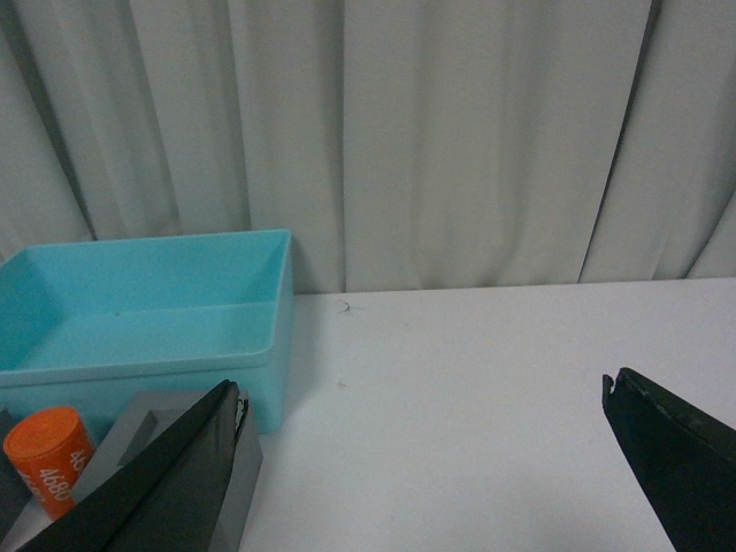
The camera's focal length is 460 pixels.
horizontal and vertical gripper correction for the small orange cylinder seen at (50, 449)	Left: 0.23 meters, down: 0.19 meters
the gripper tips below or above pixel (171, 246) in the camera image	Below
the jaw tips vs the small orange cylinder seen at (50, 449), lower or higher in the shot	Higher
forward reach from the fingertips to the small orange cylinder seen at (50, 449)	0.14 meters
